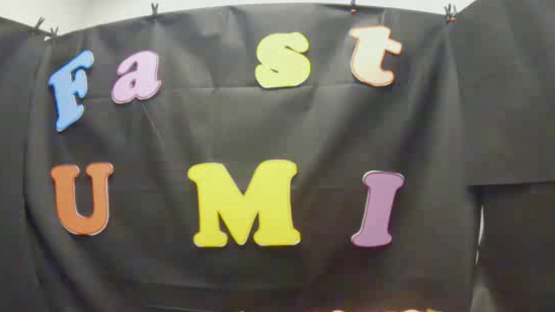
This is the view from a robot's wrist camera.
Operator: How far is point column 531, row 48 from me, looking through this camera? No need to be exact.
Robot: It's roughly 66 cm from the lens.
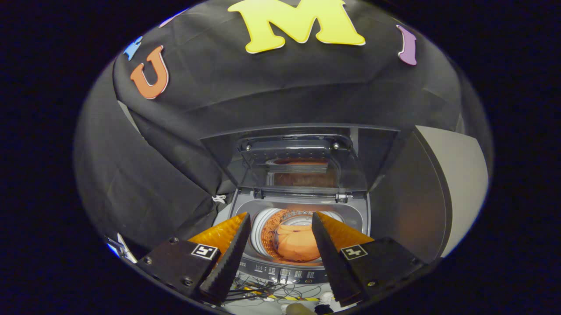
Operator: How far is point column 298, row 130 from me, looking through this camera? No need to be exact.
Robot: It's roughly 20 cm from the lens.
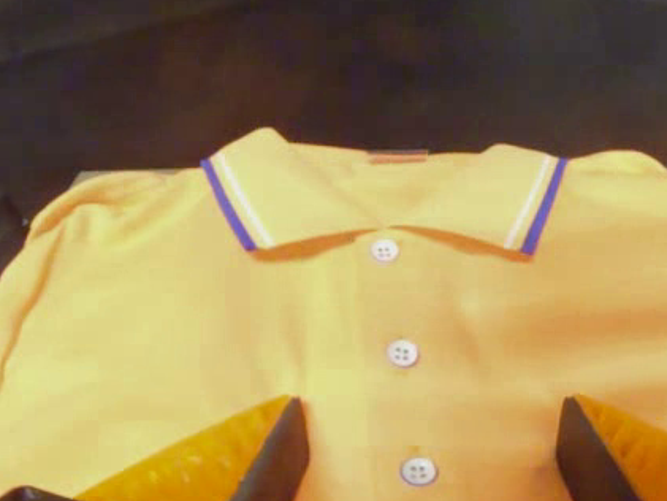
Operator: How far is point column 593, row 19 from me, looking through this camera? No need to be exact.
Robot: It's roughly 43 cm from the lens.
